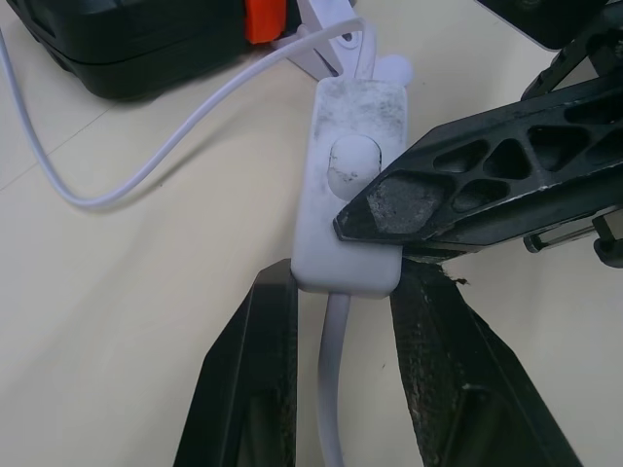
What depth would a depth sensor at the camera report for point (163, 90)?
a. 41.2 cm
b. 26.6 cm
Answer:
b
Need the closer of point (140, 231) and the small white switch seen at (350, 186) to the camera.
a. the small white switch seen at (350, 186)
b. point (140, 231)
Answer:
a
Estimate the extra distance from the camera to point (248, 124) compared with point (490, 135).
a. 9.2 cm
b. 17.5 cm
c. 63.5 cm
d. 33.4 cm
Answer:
b
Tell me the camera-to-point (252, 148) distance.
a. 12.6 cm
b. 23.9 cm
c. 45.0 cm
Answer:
b
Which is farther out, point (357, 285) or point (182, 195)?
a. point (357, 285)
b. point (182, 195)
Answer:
b
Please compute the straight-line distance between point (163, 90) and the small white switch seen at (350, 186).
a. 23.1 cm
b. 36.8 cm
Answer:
a
